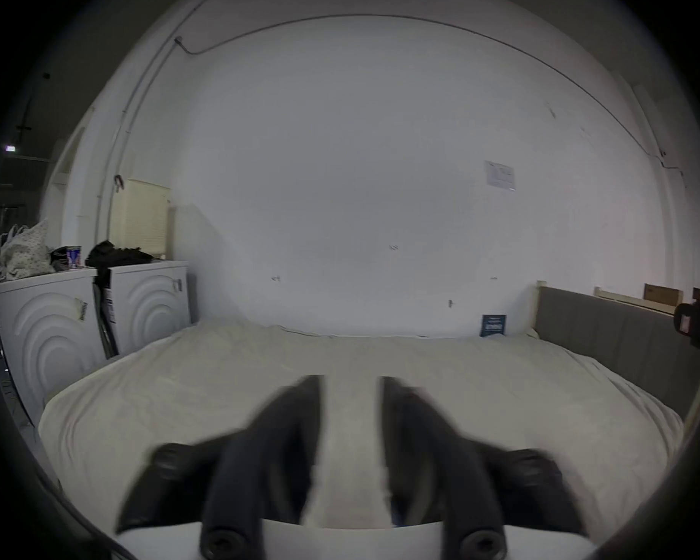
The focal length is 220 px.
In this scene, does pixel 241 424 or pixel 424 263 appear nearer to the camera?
pixel 241 424

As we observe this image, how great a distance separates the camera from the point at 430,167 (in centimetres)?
104.9

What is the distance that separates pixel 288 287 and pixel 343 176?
680 millimetres

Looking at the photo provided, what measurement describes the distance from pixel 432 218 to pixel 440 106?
77.5cm

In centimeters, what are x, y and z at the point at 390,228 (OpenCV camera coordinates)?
(20.9, -27.2, 109.9)

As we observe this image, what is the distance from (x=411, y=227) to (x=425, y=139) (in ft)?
1.804

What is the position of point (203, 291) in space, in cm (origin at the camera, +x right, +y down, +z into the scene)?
(-97.7, 7.6, 123.0)

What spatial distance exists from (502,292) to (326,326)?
1050 millimetres

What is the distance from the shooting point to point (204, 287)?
4.022 feet

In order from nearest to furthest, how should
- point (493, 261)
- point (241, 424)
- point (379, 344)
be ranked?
point (241, 424)
point (379, 344)
point (493, 261)

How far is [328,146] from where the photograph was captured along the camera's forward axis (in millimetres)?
1081

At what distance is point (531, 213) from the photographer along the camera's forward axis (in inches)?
39.73

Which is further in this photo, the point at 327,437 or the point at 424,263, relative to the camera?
the point at 424,263

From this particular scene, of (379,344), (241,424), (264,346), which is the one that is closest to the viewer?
(241,424)

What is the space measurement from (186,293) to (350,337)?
1030 mm

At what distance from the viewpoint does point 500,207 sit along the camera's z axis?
1.031 meters

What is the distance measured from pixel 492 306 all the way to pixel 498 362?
1.576ft

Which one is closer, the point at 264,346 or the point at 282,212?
the point at 264,346

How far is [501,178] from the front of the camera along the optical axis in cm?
101.1

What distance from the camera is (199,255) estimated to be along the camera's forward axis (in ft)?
3.973

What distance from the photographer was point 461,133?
1.004 meters

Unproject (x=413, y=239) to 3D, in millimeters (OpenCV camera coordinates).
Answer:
(334, -212, 1095)

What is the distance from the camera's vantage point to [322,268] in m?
1.146
